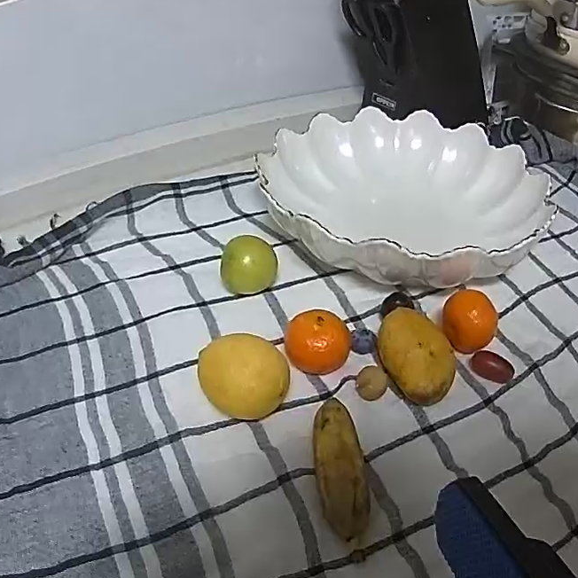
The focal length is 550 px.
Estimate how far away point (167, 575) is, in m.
0.29
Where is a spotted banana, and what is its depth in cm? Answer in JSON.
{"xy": [341, 480], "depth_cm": 29.9}
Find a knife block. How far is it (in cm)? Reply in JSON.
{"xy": [421, 42], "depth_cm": 51.0}
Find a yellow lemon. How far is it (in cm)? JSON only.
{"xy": [243, 375], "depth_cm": 33.6}
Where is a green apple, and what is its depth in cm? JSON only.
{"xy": [247, 265], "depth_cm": 43.6}
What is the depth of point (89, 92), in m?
0.55
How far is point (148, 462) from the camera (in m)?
0.35
